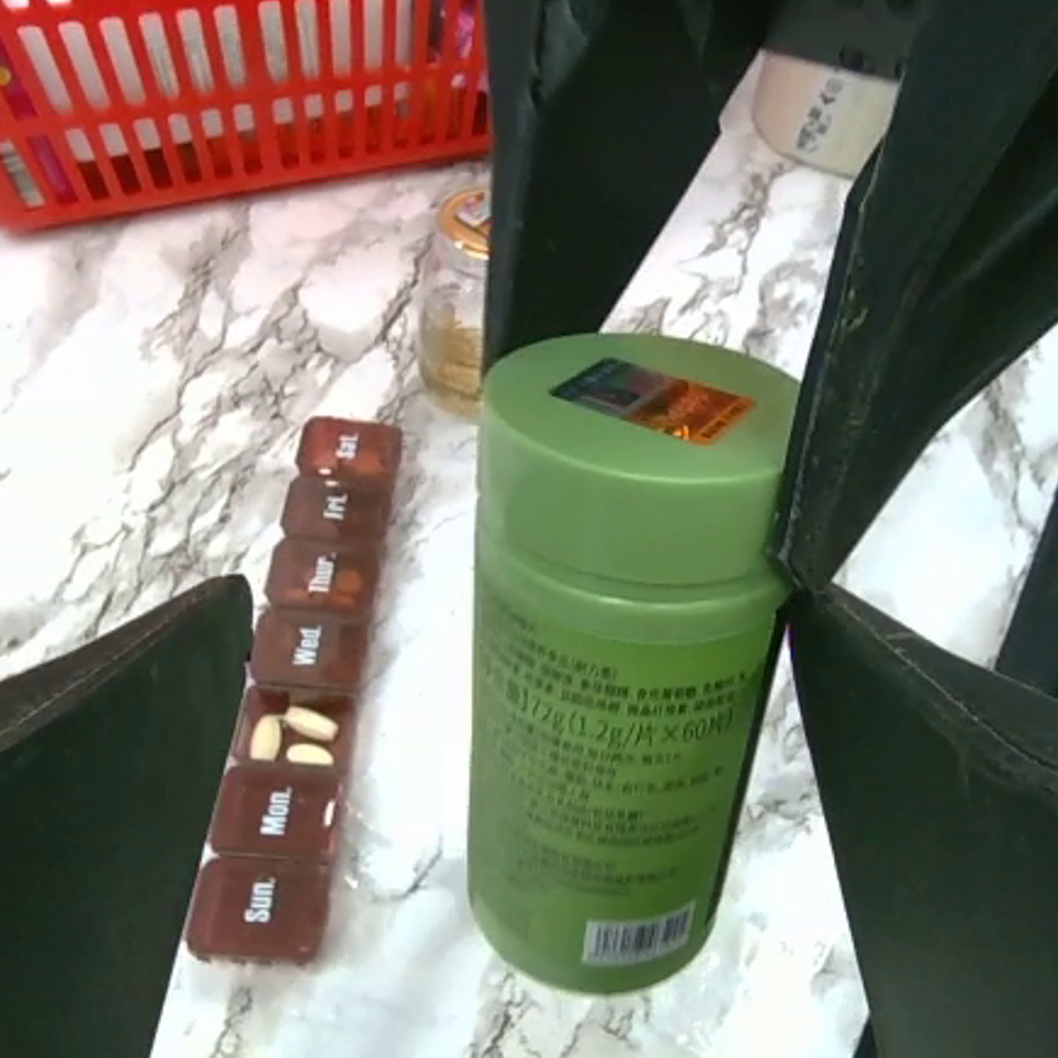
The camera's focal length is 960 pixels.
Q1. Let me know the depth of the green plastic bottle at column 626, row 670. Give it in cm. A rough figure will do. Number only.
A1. 13

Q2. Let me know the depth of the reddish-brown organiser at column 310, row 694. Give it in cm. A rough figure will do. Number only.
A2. 33

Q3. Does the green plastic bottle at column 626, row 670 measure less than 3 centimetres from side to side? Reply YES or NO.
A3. NO.

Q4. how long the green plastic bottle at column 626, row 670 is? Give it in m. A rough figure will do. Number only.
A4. 0.11

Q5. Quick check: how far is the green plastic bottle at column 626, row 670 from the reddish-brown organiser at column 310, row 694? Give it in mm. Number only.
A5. 222

